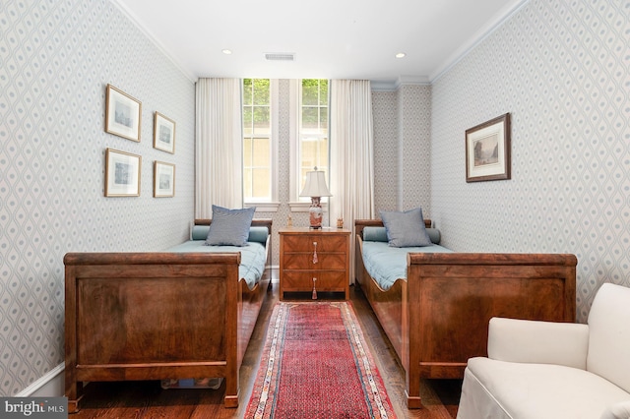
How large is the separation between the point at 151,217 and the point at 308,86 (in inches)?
105

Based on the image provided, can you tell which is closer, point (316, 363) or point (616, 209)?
point (616, 209)

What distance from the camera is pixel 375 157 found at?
452 cm

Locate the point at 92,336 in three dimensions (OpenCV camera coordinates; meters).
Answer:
(-1.17, 0.67, 1.78)

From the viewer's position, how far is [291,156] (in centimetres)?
453

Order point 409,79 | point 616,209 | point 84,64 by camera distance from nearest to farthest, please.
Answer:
point 616,209 < point 84,64 < point 409,79

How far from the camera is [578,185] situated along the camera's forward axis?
2020 millimetres

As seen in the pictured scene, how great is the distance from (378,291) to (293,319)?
33.7 inches

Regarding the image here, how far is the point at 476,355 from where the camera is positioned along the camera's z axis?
1827 millimetres

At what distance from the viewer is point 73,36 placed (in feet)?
6.82

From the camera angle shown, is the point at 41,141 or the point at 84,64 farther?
the point at 84,64

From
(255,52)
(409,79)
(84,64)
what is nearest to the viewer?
(84,64)

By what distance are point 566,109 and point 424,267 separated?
138 cm

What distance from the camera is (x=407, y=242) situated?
12.1ft

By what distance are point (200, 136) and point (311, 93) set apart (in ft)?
5.15

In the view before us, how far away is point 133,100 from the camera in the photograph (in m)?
2.78

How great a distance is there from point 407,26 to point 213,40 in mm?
1835

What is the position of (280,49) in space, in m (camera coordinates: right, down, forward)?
(-0.36, -1.65, 3.51)

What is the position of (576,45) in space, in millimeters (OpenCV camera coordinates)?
(1569, -984, 2043)

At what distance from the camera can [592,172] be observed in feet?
6.32

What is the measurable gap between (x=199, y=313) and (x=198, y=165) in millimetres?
2873

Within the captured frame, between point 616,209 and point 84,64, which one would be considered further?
point 84,64

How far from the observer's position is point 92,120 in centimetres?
227
